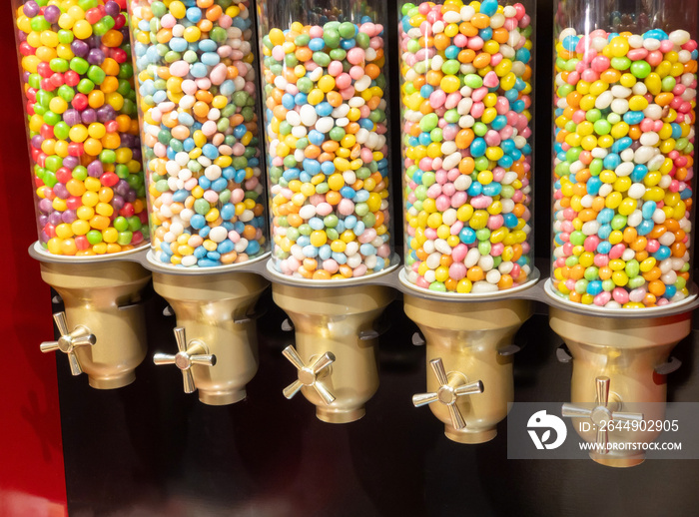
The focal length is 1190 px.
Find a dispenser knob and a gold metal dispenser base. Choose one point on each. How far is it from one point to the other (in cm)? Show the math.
Dispenser knob: at (600, 413), depth ≈ 129.4 cm
Gold metal dispenser base: at (617, 374), depth ≈ 130.4 cm
Offset in the image plane ≈ 4.6 cm
Depth offset = 130.4 − 129.4 = 1.0 cm
Distance = √(offset in the image plane² + depth offset²) = √(4.6² + 1.0²) = 4.7 cm
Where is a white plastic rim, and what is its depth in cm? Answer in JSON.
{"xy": [621, 310], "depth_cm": 126.9}
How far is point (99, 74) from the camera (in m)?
1.487
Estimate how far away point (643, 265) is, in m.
1.265
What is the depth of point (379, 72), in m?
1.385
